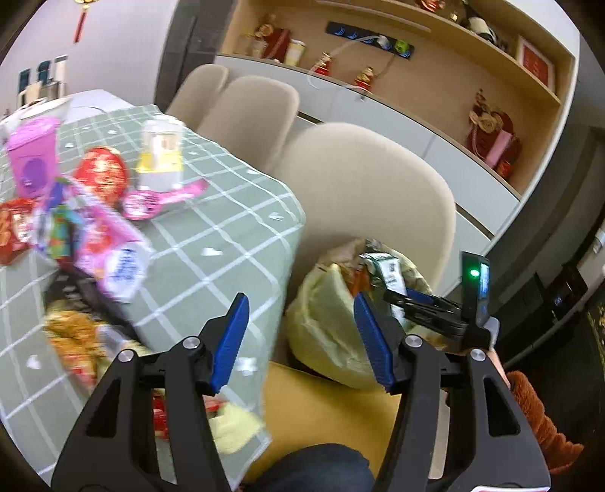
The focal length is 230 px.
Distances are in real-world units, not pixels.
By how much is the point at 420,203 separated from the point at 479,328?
26.2 centimetres

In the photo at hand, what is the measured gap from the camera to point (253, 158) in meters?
0.804

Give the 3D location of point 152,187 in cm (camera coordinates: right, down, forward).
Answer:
(-17.0, -6.2, 22.4)

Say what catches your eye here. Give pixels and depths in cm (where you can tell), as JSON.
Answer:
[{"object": "snack bag", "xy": [76, 333]}, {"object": "purple cup", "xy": [32, 159]}, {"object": "red box", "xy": [13, 231]}, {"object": "green checked tablecloth", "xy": [227, 227], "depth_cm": 23.2}, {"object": "pink wrapper", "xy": [166, 197], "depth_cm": 20.8}, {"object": "red ball", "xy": [102, 176]}]

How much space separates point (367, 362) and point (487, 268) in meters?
0.203

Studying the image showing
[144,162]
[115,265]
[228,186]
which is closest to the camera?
[115,265]

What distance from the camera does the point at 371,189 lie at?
1.258ft

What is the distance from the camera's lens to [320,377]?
0.338 meters

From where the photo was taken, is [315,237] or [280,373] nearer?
[280,373]

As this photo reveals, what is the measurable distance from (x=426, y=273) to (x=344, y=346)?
0.246 metres

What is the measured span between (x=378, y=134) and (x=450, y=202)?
0.629 ft

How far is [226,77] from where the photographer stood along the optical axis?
903 mm

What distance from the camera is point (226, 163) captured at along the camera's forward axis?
334mm

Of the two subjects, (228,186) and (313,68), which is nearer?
(228,186)

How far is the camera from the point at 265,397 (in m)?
0.276

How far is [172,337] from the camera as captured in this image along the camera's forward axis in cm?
13.3

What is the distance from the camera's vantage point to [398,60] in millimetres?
782

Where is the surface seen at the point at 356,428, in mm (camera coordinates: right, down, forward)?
(90, 299, 272)
